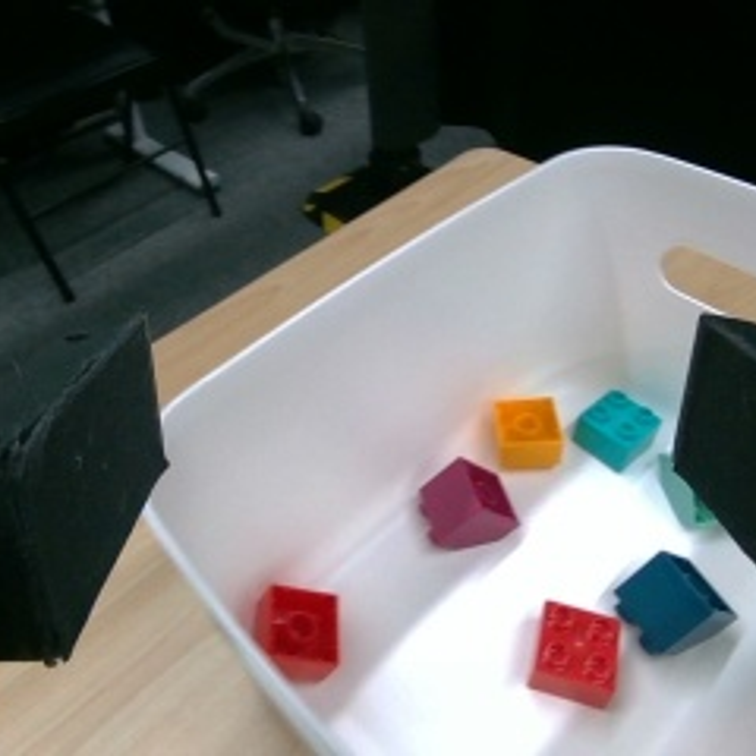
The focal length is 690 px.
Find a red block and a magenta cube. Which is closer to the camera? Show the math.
Red block: pixel (574, 669), depth ≈ 27.2 cm
Magenta cube: pixel (464, 496), depth ≈ 31.9 cm
Compare the depths: 27.2 < 31.9
Answer: red block
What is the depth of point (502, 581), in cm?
32.0
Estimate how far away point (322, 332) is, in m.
0.248
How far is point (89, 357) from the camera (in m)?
0.086
